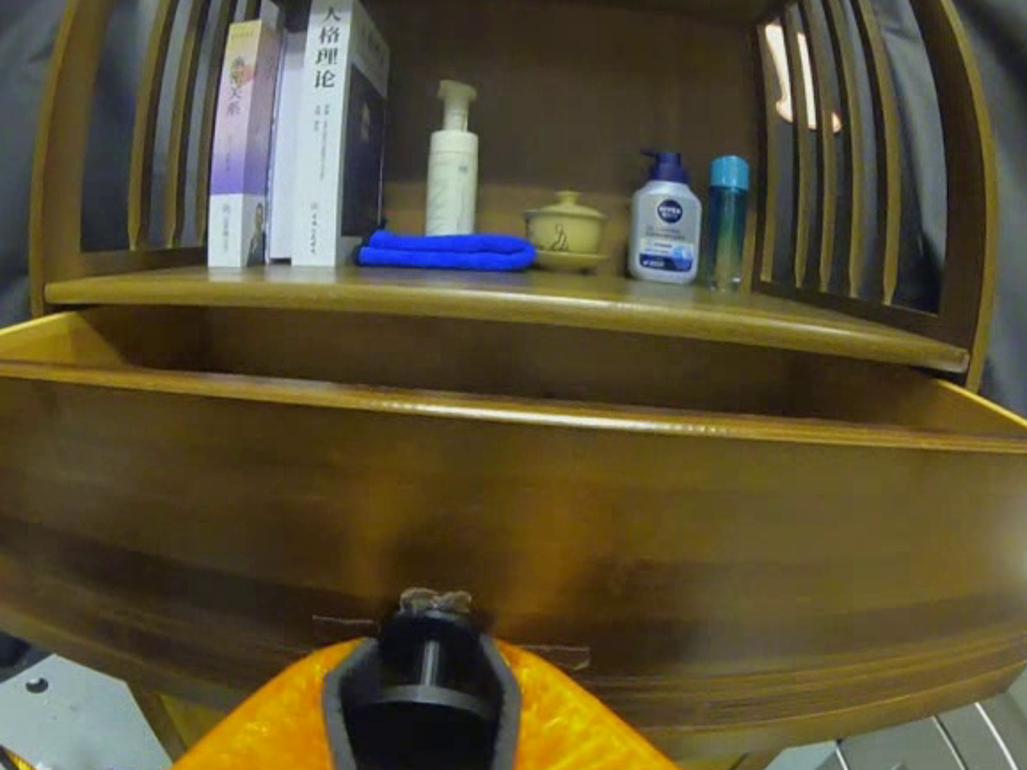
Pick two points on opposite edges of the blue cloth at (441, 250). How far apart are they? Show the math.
Real size: about 13.0 cm
Edges: (361, 247), (533, 254)
Size in the image = sqrt((533 - 361)^2 + (254 - 247)^2) = 172 px
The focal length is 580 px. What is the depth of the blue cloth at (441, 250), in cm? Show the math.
Distance = focal length * real size / size in the image = 580 * 13.0 / 172 = 43.8 cm
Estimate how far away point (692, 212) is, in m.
0.444
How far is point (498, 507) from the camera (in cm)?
13.6
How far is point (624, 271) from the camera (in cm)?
53.5
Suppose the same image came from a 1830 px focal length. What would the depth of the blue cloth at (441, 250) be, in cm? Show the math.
Distance = focal length * real size / size in the image = 1830 * 13.0 / 172 = 138.3 cm
